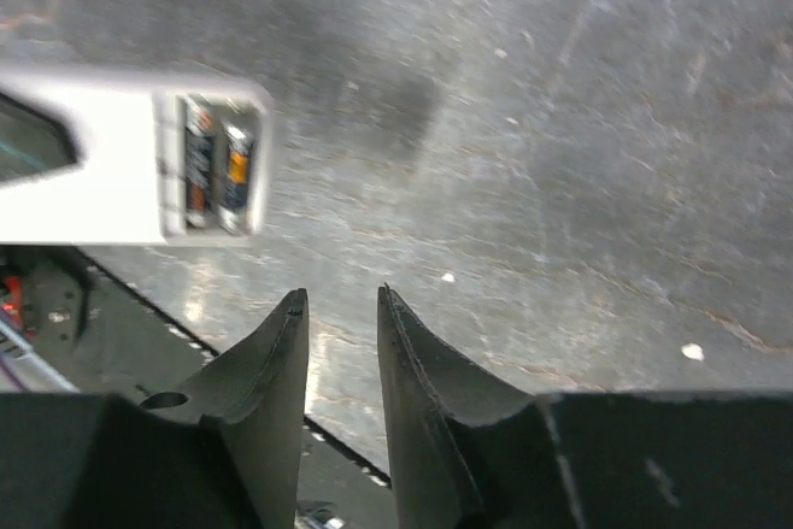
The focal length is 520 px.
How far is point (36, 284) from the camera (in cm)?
37.4
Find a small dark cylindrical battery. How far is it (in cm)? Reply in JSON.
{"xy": [201, 128], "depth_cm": 15.2}
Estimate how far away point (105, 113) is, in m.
0.143
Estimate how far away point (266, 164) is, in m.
0.165
